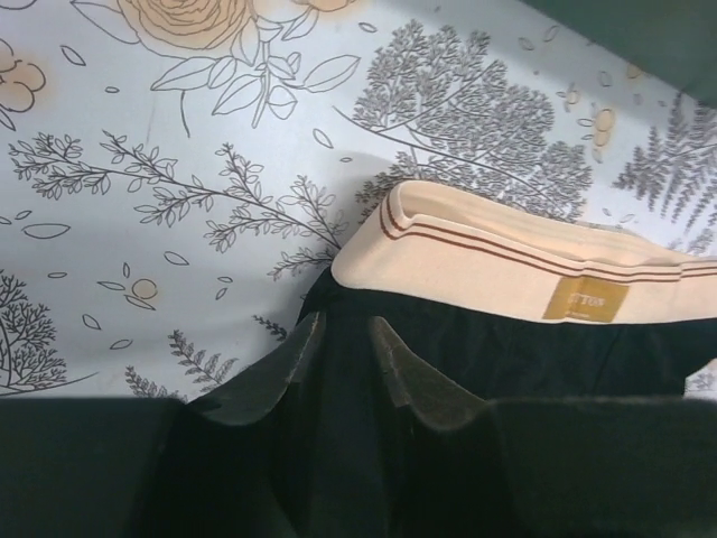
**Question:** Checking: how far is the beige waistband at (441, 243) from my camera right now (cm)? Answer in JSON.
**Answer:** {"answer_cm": 17.1}

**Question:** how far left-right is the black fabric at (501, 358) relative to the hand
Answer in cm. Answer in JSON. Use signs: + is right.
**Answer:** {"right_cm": 8.0}

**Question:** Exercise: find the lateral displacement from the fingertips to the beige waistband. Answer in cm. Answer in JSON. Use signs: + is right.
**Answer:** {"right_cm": 3.7}

